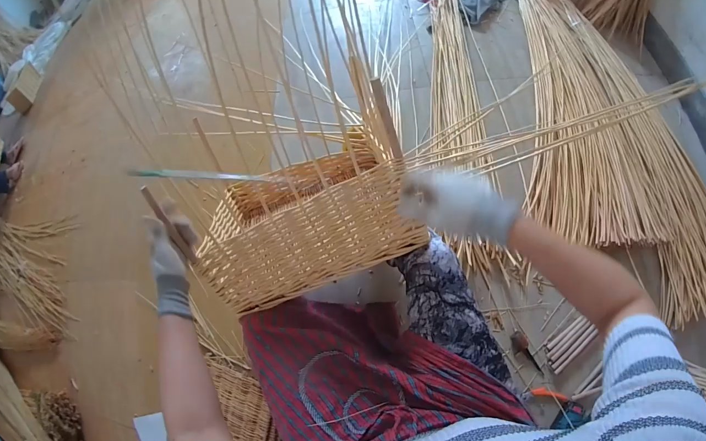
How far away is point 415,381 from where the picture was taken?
1.716ft

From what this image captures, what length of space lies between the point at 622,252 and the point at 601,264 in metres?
0.671

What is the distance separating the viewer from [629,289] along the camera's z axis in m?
0.290

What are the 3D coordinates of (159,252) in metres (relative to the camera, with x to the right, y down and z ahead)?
(-0.297, 0.055, 0.457)

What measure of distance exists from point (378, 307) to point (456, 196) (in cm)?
62.3

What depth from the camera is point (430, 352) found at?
548mm

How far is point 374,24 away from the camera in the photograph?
1.282 meters

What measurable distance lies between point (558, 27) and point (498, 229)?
1233 millimetres

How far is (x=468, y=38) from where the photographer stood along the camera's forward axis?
1.161m

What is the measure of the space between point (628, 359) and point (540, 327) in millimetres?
674

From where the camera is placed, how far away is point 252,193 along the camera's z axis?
36.17 inches

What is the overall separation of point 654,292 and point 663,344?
83.7 cm

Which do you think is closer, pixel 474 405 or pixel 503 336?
pixel 474 405

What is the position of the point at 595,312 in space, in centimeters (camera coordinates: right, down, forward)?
(29.2, 12.4, 33.1)

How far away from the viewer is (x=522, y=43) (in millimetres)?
1168

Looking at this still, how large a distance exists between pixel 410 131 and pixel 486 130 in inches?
10.11

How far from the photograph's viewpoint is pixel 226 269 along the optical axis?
1.893 feet

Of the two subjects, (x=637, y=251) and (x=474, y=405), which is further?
(x=637, y=251)

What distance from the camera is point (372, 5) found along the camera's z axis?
133.9cm

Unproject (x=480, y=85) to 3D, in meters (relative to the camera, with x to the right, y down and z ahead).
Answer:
(0.450, -0.484, 1.090)
